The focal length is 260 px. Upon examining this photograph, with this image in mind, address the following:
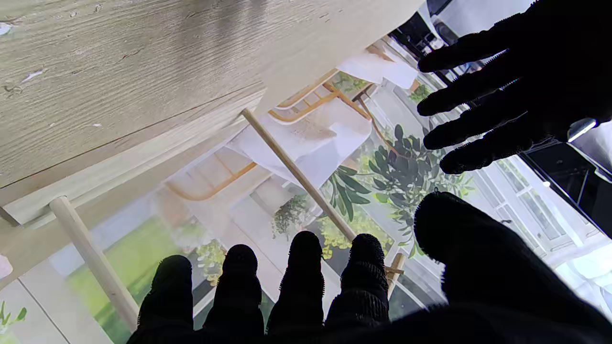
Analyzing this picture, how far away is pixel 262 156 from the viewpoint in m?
0.60

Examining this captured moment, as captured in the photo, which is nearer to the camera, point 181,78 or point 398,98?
point 181,78

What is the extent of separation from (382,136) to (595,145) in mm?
1274

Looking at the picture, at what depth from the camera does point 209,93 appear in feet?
1.09

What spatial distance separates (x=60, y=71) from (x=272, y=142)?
0.29 meters

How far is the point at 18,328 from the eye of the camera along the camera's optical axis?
0.37m

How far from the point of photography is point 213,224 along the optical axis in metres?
0.51

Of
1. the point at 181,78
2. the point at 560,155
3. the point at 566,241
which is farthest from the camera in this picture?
the point at 560,155

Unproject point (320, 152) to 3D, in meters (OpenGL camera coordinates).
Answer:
(0.061, 0.053, -0.658)

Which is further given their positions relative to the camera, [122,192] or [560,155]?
[560,155]

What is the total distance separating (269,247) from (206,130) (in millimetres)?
256

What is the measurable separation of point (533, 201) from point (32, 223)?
115.9 centimetres

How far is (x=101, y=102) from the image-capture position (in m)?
0.21

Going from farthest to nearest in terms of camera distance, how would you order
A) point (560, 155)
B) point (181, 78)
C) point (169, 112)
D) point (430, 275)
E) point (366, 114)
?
point (560, 155)
point (366, 114)
point (430, 275)
point (169, 112)
point (181, 78)

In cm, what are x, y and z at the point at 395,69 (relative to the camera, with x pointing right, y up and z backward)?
(30.2, 31.6, -79.1)

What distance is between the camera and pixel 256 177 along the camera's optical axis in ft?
1.89

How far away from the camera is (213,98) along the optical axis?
1.155 ft

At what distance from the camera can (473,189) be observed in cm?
77.0

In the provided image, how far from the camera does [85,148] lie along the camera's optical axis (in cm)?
24.8

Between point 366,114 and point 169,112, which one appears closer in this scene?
point 169,112

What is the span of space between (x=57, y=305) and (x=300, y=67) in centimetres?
56.2

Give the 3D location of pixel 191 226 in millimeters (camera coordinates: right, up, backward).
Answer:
(-198, -100, -492)

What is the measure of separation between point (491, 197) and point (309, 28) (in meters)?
0.75
